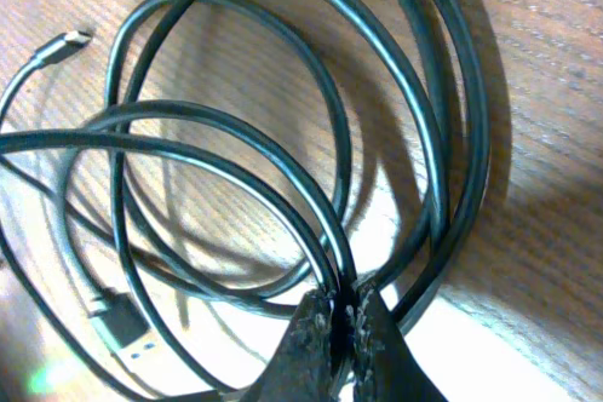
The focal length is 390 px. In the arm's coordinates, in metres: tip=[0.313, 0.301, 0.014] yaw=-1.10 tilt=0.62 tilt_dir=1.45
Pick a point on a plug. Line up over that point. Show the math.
Plug: at (68, 42)
Spot straight below the gripper: (373, 295)
Offset right in the picture ≈ -0.152 m
Offset up in the picture ≈ 0.089 m
Picture right, in the arm's axes = (cos(yaw), sin(yaw)) = (cos(-1.10), sin(-1.10)) = (0.454, -0.891)
Picture up, in the arm's axes = (-sin(yaw), cos(yaw)) = (0.891, 0.454)
Move = offset right · picture right + offset up · picture up = -0.152 · (0.454, -0.891) + 0.089 · (0.891, 0.454) = (0.010, 0.176) m
Target = tip + move = (0.313, 0.301) + (0.010, 0.176) = (0.323, 0.477) m
Length of the move = √(0.010² + 0.176²) = 0.176 m
Lined up before moving (within 0.02 m)? 0.176 ≥ 0.02, so no
